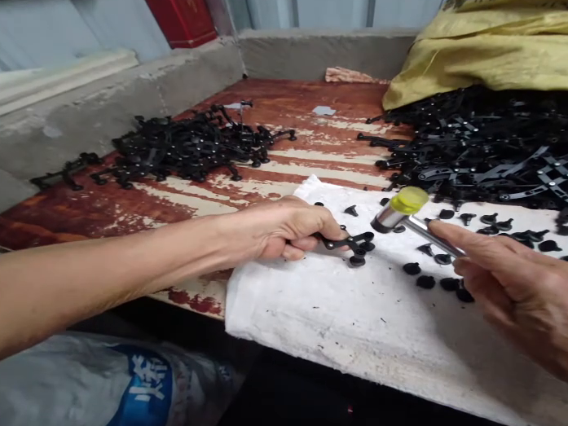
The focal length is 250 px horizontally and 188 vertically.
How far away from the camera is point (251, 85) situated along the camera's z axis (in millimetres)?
778

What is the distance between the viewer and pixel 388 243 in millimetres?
261

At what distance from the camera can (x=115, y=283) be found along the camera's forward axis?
14.8 centimetres

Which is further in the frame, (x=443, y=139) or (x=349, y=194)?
(x=443, y=139)

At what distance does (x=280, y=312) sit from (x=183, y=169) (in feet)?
1.084

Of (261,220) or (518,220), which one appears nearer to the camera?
(261,220)

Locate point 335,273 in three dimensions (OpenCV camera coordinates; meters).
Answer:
(0.053, 0.081, 0.243)

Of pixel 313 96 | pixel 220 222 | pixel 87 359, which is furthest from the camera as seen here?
pixel 313 96

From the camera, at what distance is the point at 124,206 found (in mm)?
408

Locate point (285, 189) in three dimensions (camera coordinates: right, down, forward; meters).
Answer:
(0.004, -0.046, 0.390)

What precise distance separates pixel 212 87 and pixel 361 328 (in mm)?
830

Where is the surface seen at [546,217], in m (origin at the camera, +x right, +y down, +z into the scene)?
(0.296, 0.006, 0.256)

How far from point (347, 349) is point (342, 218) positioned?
6.95 inches

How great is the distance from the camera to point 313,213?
0.648ft

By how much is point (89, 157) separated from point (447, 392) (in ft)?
2.247

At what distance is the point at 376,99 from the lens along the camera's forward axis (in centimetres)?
61.7

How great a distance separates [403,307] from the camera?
20.5 centimetres

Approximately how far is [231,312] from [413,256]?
19.4cm

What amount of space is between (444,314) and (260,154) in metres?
0.387

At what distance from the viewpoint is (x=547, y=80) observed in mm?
317

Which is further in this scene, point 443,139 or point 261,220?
point 443,139

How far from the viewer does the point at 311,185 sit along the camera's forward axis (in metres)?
0.348

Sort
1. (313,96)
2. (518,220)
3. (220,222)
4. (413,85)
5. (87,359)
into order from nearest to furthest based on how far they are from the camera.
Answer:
(220,222) < (518,220) < (87,359) < (413,85) < (313,96)
